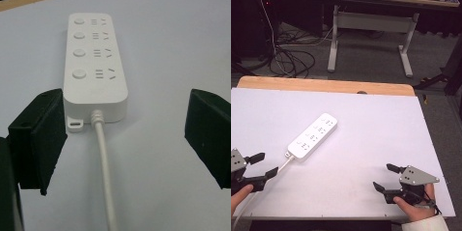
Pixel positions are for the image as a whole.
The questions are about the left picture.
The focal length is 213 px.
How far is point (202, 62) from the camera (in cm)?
32.1
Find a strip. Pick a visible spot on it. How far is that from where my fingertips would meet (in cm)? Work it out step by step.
Where the fingertips would meet: pixel (130, 117), depth ≈ 11.2 cm
Strip: pixel (95, 64), depth ≈ 25.2 cm
Ahead = object depth - fingertip depth = 25.2 - 11.2 = 14.0 cm
Right of the fingertips ≈ -2.9 cm
Down from the fingertips ≈ -6.0 cm
Straight-line distance = sqrt(ahead^2 + right^2 + down^2) = sqrt(14.0^2 + (-2.9)^2 + (-6.0)^2) = 15.5 cm
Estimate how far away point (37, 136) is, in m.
0.08
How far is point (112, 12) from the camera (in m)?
0.42
